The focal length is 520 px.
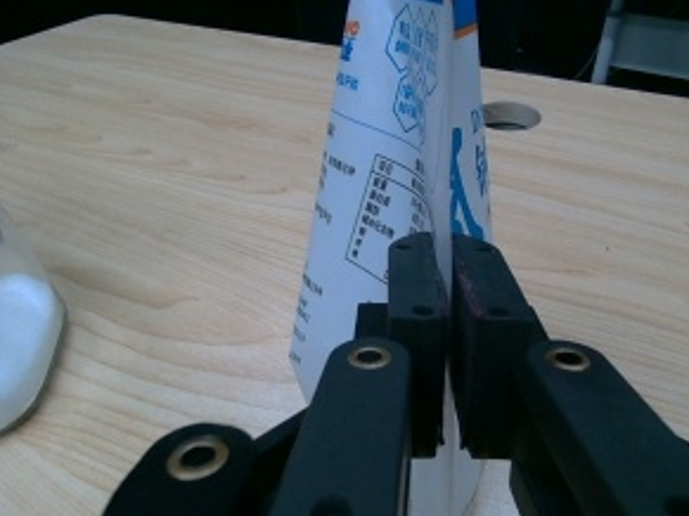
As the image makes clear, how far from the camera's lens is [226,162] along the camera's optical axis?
351 millimetres

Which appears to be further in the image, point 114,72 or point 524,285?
point 114,72

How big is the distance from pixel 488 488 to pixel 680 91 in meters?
1.573

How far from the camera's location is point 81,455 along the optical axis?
0.634 feet

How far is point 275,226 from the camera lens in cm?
28.9

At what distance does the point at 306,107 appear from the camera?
1.333 feet

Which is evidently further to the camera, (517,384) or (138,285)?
(138,285)

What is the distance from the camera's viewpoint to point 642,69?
1.352 meters

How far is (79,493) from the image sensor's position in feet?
0.598

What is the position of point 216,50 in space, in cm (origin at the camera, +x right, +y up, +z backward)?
(-12.5, 20.6, -52.6)

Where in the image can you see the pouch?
(394, 155)

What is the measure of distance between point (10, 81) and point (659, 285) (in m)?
0.555

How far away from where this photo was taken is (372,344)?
0.243ft

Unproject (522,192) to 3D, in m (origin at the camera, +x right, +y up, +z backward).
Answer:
(0.104, 0.038, -0.292)

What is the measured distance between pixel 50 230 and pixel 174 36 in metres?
0.345

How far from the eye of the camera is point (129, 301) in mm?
254

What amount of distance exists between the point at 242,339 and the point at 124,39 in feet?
1.583

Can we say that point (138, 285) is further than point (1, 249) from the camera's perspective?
Yes
